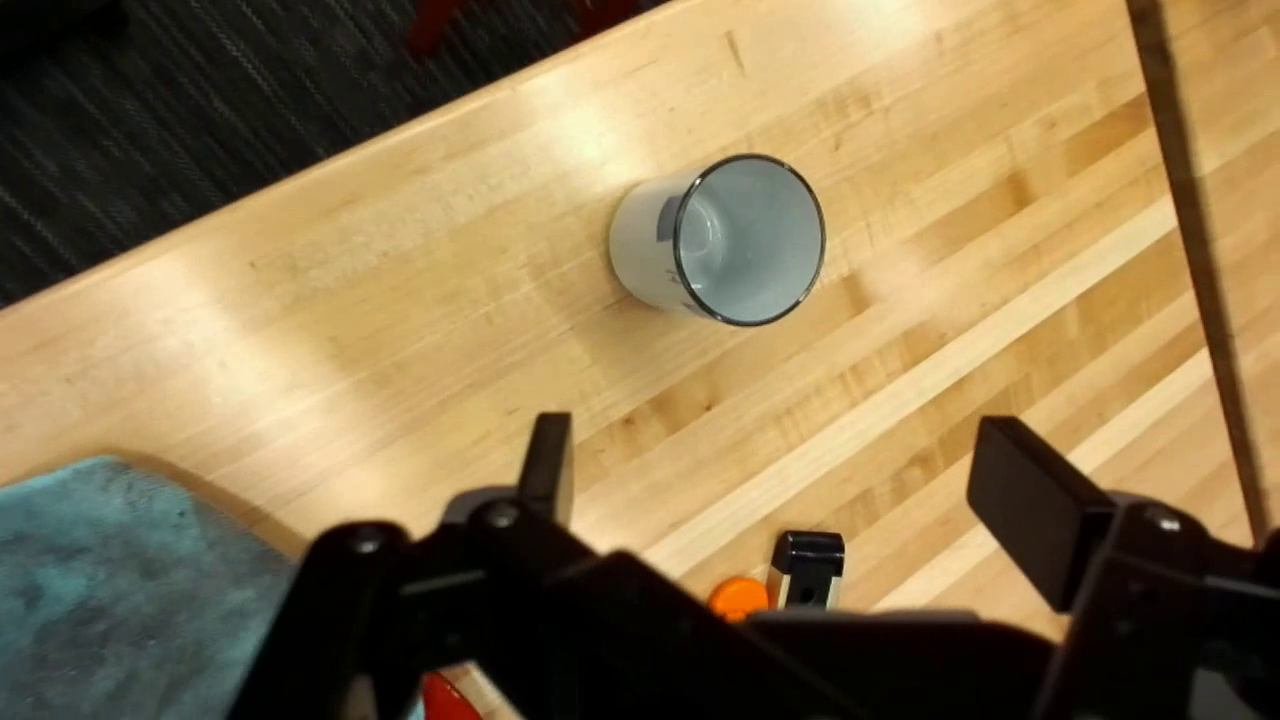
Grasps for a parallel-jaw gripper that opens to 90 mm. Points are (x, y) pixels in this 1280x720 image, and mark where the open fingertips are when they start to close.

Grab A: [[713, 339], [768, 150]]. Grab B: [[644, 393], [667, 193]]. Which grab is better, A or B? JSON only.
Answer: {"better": "A", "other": "finger_hits_object"}

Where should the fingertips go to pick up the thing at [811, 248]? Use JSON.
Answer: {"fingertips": [[719, 138], [726, 341]]}

